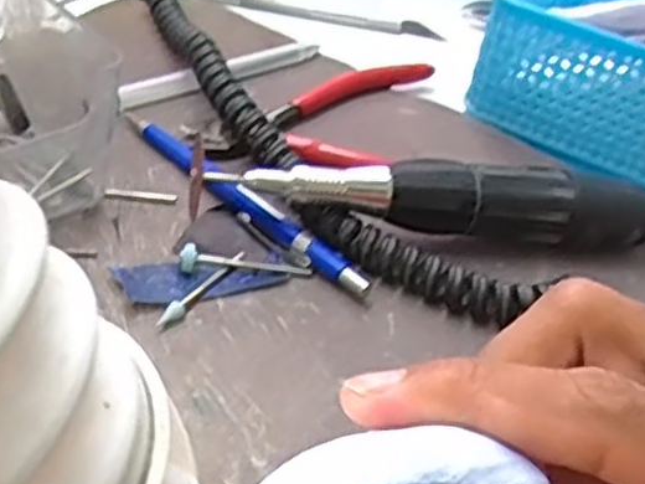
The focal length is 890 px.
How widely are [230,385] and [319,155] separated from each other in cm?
12.0

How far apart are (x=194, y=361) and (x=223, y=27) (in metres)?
0.218

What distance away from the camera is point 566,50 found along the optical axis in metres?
0.376

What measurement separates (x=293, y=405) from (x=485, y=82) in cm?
19.4

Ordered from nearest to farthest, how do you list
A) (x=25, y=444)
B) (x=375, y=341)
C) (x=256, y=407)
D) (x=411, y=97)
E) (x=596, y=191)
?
1. (x=25, y=444)
2. (x=256, y=407)
3. (x=375, y=341)
4. (x=596, y=191)
5. (x=411, y=97)

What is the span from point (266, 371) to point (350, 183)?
0.079 m

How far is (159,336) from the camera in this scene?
0.936ft

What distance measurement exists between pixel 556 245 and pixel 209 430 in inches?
6.10

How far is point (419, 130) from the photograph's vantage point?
15.94 inches

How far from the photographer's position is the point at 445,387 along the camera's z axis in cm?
15.9

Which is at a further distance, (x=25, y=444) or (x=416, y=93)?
(x=416, y=93)

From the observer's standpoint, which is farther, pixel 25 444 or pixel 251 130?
pixel 251 130

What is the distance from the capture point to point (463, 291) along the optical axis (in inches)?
12.22

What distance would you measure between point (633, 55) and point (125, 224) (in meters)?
0.211

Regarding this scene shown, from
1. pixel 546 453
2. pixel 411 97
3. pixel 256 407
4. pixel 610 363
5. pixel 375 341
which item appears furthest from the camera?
pixel 411 97

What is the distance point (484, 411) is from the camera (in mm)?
155

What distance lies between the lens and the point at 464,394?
0.516 ft

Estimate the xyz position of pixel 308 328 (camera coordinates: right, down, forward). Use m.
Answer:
(-0.005, 0.029, 0.299)

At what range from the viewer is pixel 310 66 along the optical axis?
0.437 metres

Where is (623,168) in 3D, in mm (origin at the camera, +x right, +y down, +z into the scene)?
(128, -32, 391)

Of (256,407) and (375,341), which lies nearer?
(256,407)

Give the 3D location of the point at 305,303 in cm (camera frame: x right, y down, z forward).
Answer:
(-0.6, 2.1, 30.8)

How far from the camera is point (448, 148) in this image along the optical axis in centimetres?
39.0
